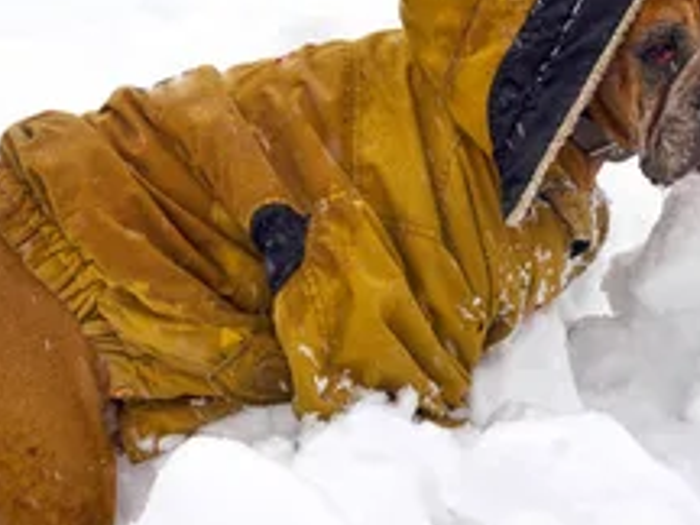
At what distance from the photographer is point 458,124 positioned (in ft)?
9.74

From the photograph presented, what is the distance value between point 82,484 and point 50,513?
0.06m

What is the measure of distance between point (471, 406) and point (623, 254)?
0.53 m

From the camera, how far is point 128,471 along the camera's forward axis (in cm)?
304

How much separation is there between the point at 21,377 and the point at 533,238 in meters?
0.83

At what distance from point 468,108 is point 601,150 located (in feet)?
0.97

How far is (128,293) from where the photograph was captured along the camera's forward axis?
2.91m

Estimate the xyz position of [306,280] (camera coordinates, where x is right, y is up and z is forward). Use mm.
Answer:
(-65, -26, 2880)

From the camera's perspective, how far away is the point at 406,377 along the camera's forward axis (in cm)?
293

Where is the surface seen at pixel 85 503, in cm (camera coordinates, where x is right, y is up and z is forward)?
(-39, -36, 289)

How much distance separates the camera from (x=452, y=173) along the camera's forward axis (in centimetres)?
298

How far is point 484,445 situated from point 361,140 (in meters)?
0.56

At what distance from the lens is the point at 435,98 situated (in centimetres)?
300

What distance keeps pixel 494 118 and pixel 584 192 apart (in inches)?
11.7

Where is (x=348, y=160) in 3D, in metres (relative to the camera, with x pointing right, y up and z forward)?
(0.00, 0.16, 2.99)

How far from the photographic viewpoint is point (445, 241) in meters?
2.99

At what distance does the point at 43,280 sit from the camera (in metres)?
2.90

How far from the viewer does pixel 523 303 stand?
309cm
